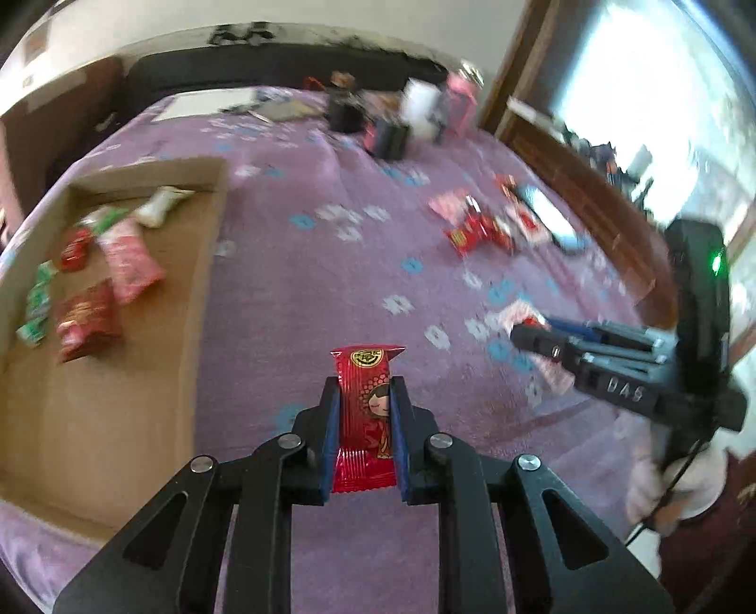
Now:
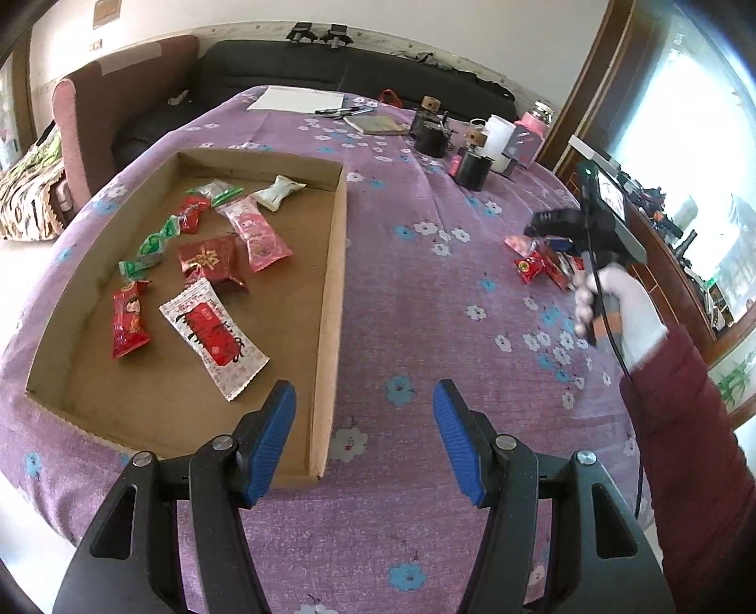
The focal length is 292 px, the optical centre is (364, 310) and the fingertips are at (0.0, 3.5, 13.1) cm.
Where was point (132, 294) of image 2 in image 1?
[30, 356]
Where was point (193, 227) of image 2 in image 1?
[80, 263]
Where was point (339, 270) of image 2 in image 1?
[200, 289]
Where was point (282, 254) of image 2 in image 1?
[153, 278]
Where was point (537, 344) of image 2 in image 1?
[485, 330]
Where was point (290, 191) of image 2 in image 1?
[176, 201]
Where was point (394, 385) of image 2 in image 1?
[286, 418]
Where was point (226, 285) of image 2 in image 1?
[95, 338]
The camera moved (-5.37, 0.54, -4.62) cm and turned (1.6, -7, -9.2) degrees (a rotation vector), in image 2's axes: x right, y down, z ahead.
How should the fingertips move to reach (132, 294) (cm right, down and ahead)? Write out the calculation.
Match in image 1: (30, 356)
Lens distortion: too large to triangulate
Depth: about 16.1 cm
Right of the camera: about -16.6 cm
Down from the camera: about -1.2 cm
Offset = (right, down, depth) - fingertips = (-16.6, -1.2, 16.1) - (0.0, 3.5, 13.1) = (-16.6, -4.7, 3.0) cm
Would closing now pinch that exact spot? no
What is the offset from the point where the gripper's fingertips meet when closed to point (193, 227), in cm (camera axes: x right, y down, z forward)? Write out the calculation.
Match in image 1: (80, 263)
Lens distortion: too large to triangulate
Depth: about 22.5 cm
Right of the camera: about -15.4 cm
Down from the camera: about -7.5 cm
Offset = (right, down, depth) - fingertips = (-15.4, -7.5, 22.5) - (0.0, 3.5, 13.1) = (-15.4, -11.0, 9.4) cm
Would closing now pinch that exact spot? no
